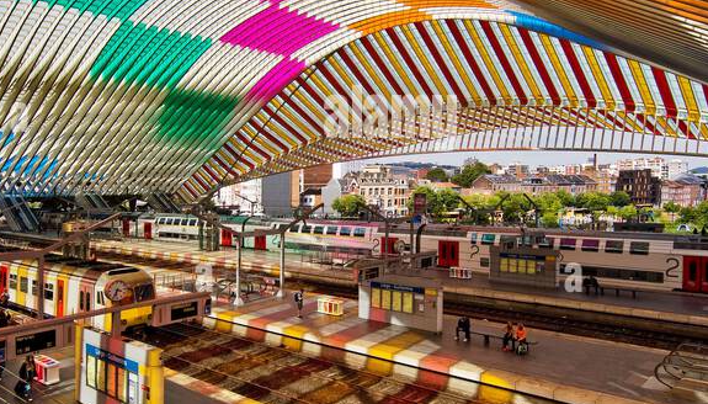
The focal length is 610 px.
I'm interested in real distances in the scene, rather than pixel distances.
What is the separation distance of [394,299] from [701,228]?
126ft

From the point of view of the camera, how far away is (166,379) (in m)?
16.3

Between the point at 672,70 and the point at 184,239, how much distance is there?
32867mm

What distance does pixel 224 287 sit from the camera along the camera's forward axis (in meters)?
28.0

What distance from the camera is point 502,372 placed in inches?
625

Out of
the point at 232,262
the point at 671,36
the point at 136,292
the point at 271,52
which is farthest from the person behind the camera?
the point at 271,52

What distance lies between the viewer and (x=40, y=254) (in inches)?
746

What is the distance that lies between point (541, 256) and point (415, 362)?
562 inches

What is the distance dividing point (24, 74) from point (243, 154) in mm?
26848

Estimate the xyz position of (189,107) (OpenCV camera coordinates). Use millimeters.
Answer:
(-12638, -7430, 47777)

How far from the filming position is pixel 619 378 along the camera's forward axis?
15.3 metres

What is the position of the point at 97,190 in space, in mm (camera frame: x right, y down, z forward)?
(-20947, -1090, 51568)

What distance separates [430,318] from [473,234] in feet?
47.5

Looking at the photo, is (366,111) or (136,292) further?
(366,111)

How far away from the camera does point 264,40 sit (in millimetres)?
45513

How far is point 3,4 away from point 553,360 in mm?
29237

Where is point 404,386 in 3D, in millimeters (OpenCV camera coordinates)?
(1380, 4755, 15929)

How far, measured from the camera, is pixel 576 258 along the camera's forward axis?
29.2 metres

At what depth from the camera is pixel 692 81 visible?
120 feet

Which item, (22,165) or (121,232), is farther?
(121,232)

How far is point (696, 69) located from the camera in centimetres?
2617

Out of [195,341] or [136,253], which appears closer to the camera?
[195,341]

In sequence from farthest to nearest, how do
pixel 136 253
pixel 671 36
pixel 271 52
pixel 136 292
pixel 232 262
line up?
pixel 271 52
pixel 136 253
pixel 232 262
pixel 136 292
pixel 671 36
